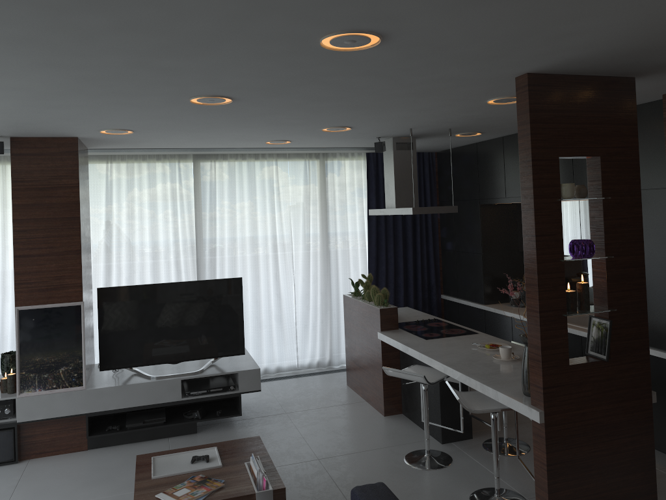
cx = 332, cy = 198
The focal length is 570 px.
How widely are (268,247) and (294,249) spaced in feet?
1.04

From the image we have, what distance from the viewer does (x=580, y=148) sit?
10.3 ft

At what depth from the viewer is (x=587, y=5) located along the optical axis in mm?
2056

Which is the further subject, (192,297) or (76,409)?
(192,297)

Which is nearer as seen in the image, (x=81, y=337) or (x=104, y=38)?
(x=104, y=38)

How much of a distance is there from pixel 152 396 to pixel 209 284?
1027 millimetres

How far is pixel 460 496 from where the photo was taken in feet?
12.1

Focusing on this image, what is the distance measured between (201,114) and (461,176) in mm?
3656

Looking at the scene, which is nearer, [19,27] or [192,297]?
[19,27]

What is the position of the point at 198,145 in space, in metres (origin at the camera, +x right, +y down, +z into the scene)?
(-1.31, -0.52, 5.61)

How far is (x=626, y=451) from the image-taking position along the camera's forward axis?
10.4ft

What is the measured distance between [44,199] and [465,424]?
382cm

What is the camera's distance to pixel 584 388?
3.11m

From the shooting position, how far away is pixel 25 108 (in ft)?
11.4

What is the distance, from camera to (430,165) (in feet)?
23.9

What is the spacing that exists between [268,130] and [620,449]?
331 cm

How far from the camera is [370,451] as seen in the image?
442 centimetres

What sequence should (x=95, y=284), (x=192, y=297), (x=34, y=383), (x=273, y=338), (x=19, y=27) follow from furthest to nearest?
(x=273, y=338) > (x=95, y=284) > (x=192, y=297) > (x=34, y=383) > (x=19, y=27)

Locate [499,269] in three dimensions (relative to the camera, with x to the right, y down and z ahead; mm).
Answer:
(1846, 790, 6383)

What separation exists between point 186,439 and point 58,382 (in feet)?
3.72

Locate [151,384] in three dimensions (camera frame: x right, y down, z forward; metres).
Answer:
(-1.51, 1.54, 4.78)

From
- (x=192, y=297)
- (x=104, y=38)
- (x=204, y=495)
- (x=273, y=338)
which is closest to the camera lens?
(x=104, y=38)

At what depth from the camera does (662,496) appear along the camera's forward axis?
3.58 metres
